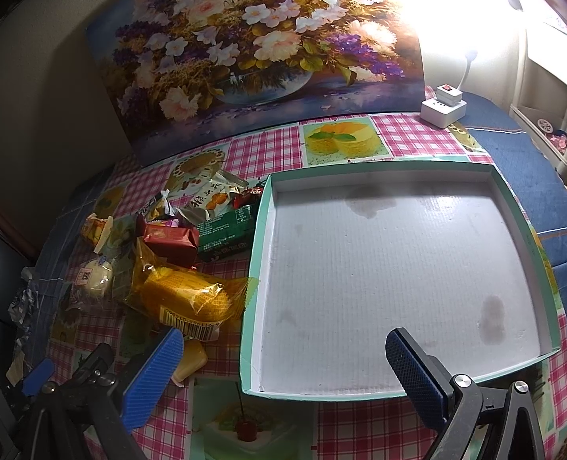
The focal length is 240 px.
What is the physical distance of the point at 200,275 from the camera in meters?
0.19

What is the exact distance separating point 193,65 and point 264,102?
15.2 centimetres

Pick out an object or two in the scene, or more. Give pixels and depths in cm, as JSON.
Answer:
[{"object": "shallow teal-edged box", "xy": [260, 232], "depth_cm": 24.1}, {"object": "green pack", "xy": [227, 231], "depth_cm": 25.6}, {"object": "flower painting", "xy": [254, 57], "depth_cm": 33.2}, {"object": "yellow-wrapped cake", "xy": [187, 294], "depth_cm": 16.8}, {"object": "white power adapter", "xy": [443, 106], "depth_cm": 30.7}]

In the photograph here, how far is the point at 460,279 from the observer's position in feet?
0.60

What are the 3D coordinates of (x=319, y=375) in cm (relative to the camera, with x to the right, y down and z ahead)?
(3.0, 11.7, 16.9)

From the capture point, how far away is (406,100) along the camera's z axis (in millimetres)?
349

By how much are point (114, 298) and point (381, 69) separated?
52.8 centimetres

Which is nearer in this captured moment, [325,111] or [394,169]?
[394,169]

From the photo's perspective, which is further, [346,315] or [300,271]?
[300,271]

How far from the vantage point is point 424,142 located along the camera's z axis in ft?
1.00

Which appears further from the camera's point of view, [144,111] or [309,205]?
[144,111]

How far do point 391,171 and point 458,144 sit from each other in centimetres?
16.1

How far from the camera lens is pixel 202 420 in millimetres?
163

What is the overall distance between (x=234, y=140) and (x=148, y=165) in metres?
0.22

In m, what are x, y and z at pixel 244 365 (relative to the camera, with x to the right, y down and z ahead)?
(-0.030, 0.103, 0.164)

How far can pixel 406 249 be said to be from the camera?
0.22 metres

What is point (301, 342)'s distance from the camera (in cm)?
19.0

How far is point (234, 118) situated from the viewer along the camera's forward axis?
407 millimetres
